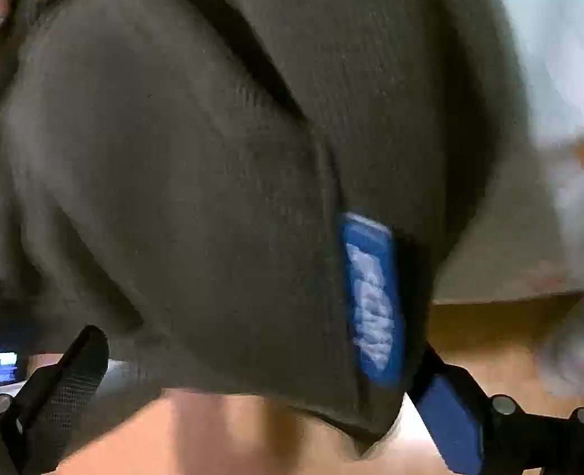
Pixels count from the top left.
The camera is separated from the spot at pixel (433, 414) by 0.079 meters.
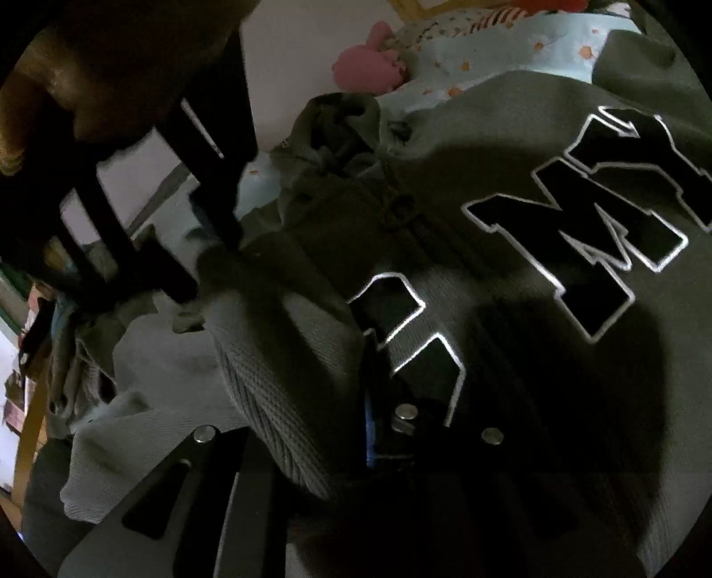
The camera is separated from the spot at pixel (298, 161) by 0.256 meters.
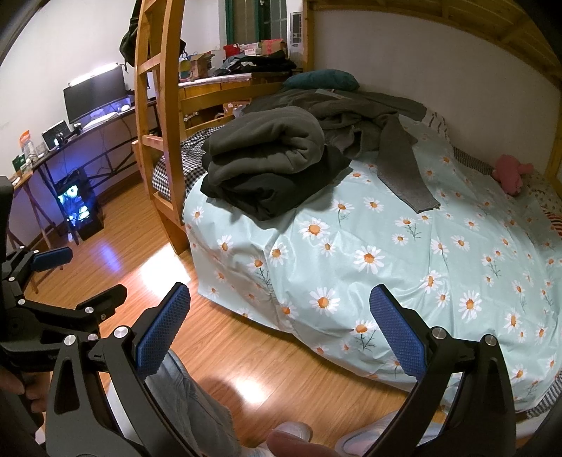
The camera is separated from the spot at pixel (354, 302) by 0.389 meters.
